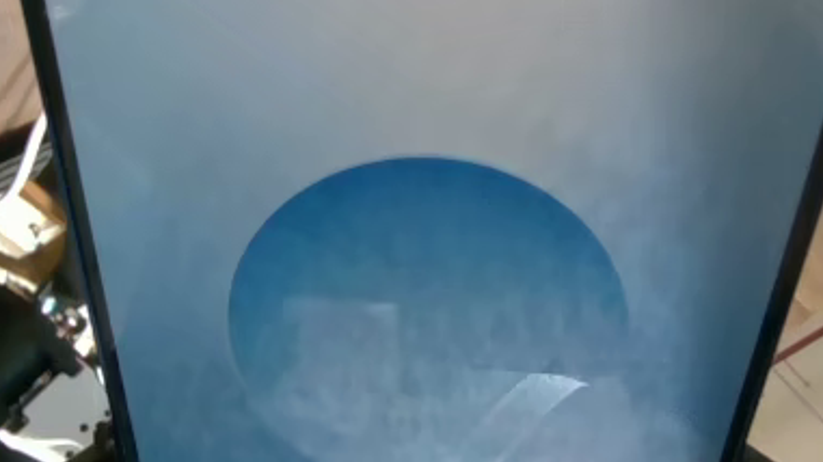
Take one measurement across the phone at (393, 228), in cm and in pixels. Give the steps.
Physical size ≈ 7.9 cm
Edge pixels: (74, 228), (811, 228)
Apparent size = 811 − 74 = 737 px
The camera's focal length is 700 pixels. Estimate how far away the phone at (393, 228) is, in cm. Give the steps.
Depth = focal length × physical size / apparent size = 700 × 7.9 / 737 = 7.5 cm
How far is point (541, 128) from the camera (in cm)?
7.0
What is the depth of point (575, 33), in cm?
6.6
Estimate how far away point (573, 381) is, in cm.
8.3
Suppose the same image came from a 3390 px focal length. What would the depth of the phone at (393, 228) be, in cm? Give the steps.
Depth = focal length × physical size / apparent size = 3390 × 7.9 / 737 = 36.3 cm
